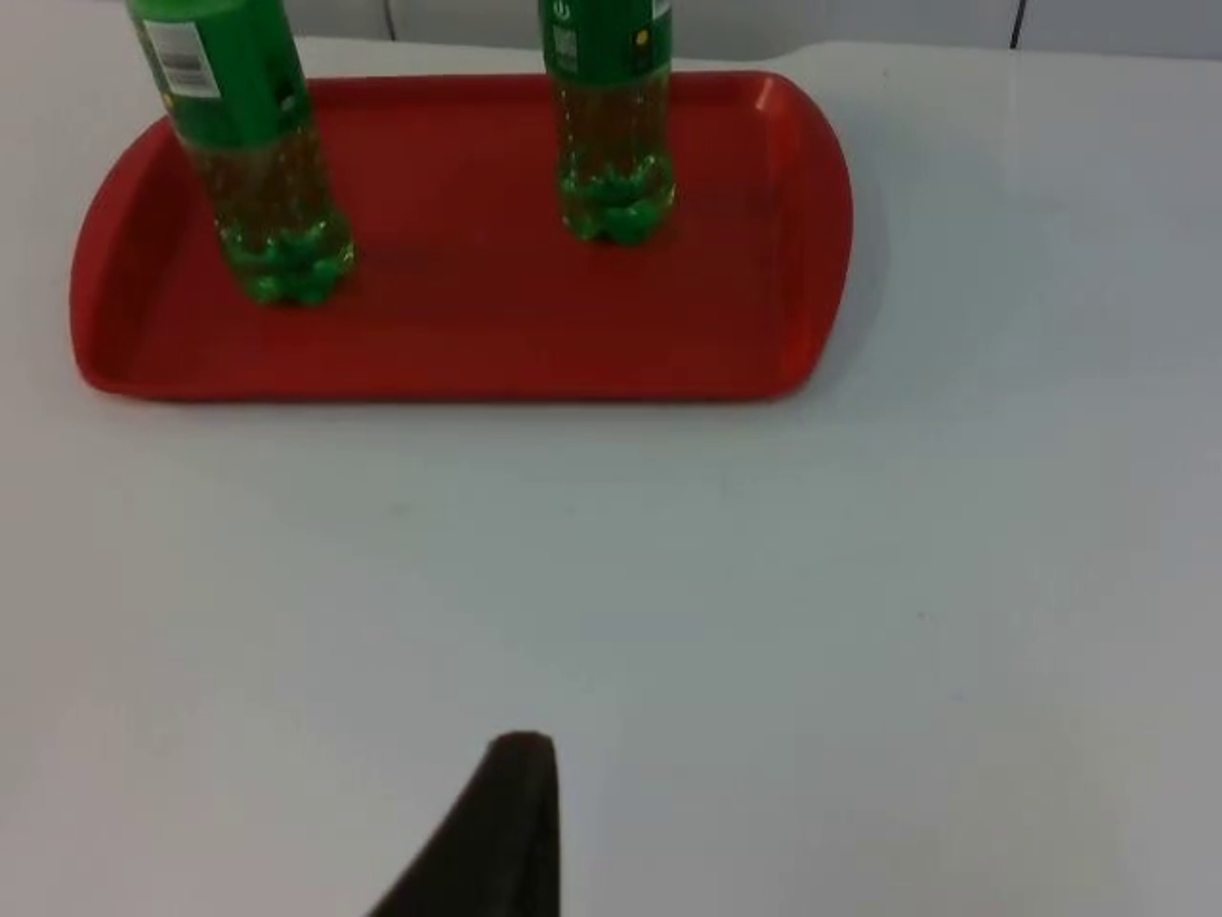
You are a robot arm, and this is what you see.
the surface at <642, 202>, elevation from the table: 2.6 cm
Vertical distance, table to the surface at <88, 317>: 2.5 cm
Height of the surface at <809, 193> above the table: 2.3 cm
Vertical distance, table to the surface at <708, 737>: 0.0 cm
